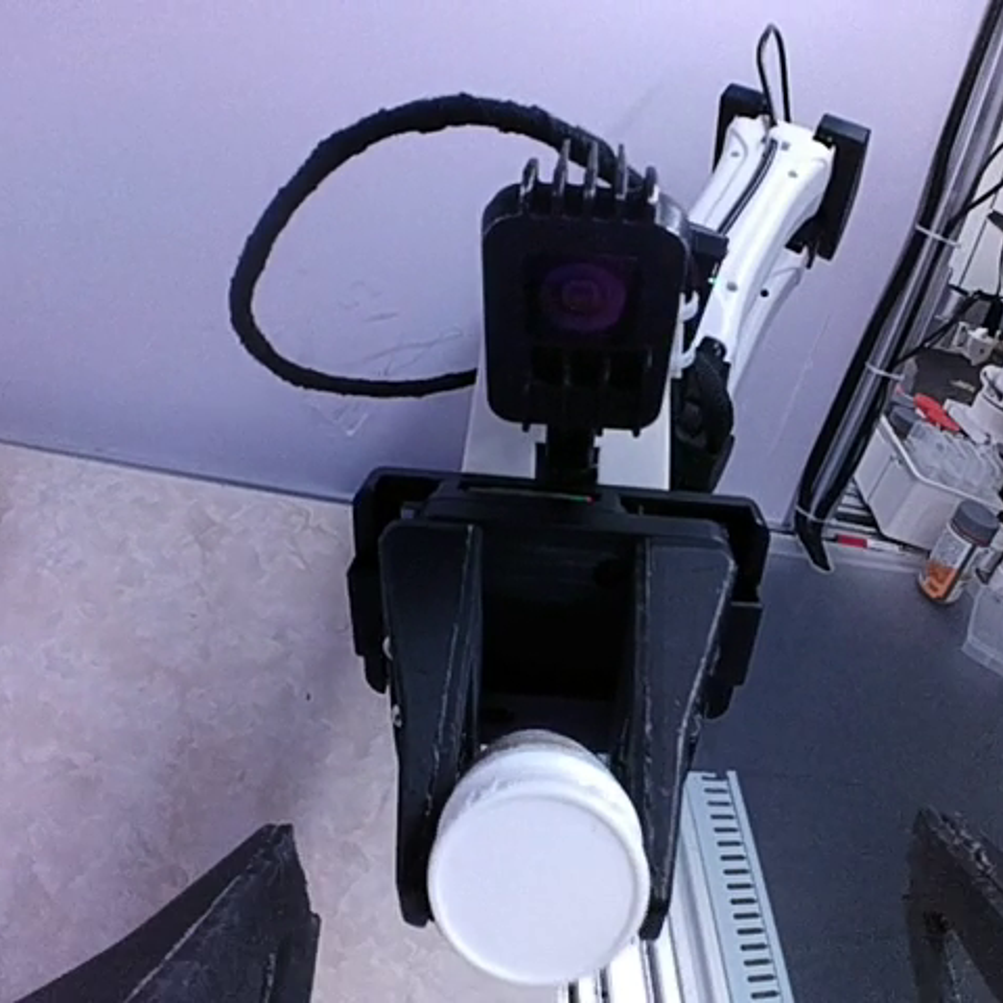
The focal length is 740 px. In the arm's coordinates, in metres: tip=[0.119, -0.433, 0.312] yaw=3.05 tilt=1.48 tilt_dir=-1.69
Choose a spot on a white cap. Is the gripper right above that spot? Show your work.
White cap: pixel (538, 866)
Where the gripper would land: (607, 867)
Gap right in the picture ~ -0.012 m
Gap up in the picture ~ -0.005 m
Picture right, in the arm's axes = (cos(yaw), sin(yaw)) = (cos(3.05), sin(3.05)) = (-0.996, 0.091)
Picture up, in the arm's axes = (-sin(yaw), cos(yaw)) = (-0.091, -0.996)
Move = gap right * picture right + gap up * picture up = -0.012 * (-0.996, 0.091) + (-0.005) * (-0.091, -0.996) = (0.012, 0.004) m
Target = tip + move = (0.119, -0.433) + (0.012, 0.004) = (0.131, -0.429) m
Distance to move = sqrt(0.012**2 + 0.004**2) = 0.013 m
Lined up (within 0.02 m)? 0.013 < 0.02, so yes
